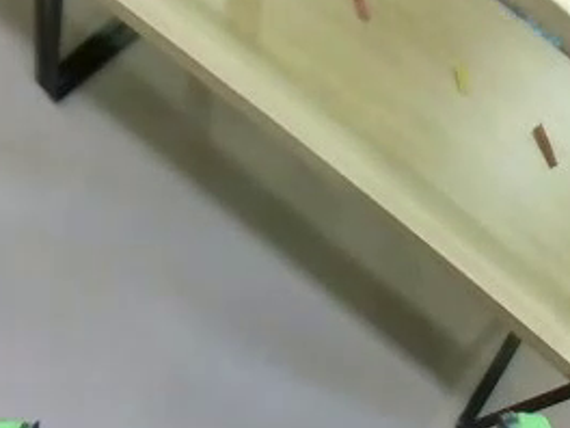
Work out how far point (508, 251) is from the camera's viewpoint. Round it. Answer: 43 cm.
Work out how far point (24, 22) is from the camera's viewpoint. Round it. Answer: 59 cm.
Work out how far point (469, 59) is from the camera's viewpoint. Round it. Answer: 48 cm.
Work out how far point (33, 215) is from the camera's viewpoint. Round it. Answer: 53 cm.
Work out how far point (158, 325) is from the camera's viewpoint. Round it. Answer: 53 cm.
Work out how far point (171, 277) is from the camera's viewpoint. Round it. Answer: 54 cm.
